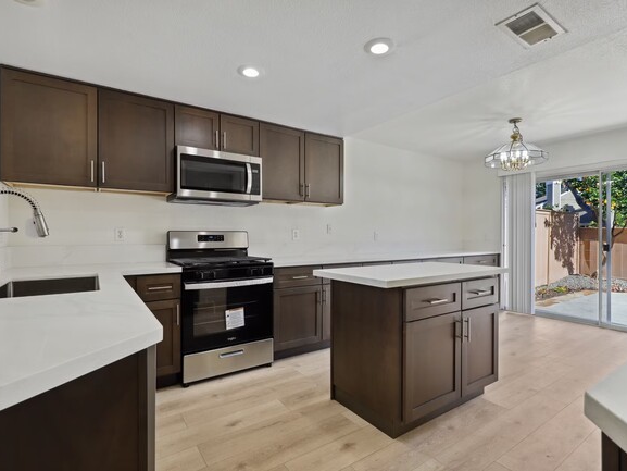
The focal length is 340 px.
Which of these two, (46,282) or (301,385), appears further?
(301,385)

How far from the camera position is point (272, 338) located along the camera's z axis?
294 centimetres

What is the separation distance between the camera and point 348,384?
86.1 inches

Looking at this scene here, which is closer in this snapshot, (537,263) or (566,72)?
(566,72)

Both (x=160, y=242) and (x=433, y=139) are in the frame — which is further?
(x=433, y=139)

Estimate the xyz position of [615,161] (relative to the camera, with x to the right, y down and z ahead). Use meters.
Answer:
(3.52, -0.86, 4.05)

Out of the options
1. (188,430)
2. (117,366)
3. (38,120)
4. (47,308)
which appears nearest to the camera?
(117,366)

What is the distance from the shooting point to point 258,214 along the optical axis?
3574 millimetres

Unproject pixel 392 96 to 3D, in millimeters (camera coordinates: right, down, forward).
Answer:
(653, -1149, 2830)

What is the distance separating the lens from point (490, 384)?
8.21 feet

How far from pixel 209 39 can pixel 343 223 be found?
2.69 metres

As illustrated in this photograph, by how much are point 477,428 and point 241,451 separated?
4.42ft

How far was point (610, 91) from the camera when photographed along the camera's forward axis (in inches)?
116

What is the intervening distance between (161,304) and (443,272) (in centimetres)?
196

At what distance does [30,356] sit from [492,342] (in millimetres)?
2491

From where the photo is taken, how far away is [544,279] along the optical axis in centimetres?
489

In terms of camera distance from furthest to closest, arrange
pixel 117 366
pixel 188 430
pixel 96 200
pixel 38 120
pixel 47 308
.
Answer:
pixel 96 200 > pixel 38 120 > pixel 188 430 > pixel 47 308 > pixel 117 366

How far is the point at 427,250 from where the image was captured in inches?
205

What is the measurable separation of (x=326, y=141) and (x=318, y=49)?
67.4 inches

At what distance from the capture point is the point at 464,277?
2.09 meters

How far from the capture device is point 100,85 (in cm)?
252

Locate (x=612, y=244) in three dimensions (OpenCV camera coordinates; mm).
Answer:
(3626, 105, 4211)

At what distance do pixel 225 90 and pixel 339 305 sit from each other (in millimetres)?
1857
